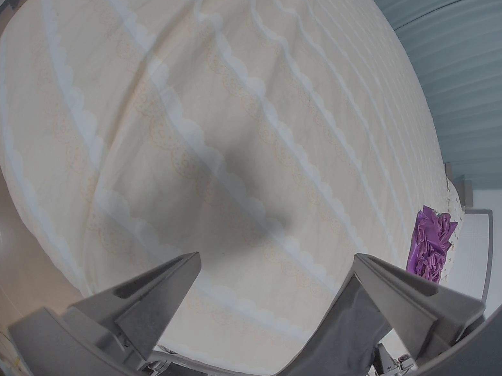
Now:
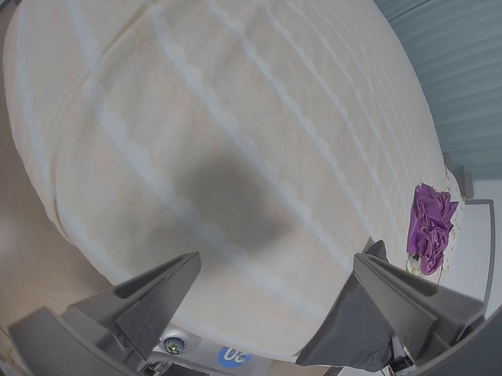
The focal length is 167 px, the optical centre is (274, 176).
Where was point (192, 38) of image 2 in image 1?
[208, 110]
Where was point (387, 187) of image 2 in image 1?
[391, 224]
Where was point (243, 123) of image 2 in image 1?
[268, 208]
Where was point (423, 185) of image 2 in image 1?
[424, 208]
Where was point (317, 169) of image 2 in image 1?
[332, 232]
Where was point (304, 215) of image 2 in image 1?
[319, 275]
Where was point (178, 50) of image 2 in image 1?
[194, 130]
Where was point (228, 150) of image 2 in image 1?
[256, 238]
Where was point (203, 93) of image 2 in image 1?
[228, 183]
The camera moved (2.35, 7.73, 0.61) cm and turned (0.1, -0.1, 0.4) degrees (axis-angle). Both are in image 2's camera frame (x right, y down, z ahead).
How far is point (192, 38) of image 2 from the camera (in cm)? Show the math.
Match in image 1: (208, 110)
Lens distortion: too large to triangulate
Estimated depth ≈ 12.0 cm
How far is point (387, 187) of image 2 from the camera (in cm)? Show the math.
Match in image 1: (391, 224)
Lens distortion: too large to triangulate
Estimated depth ≈ 29.0 cm
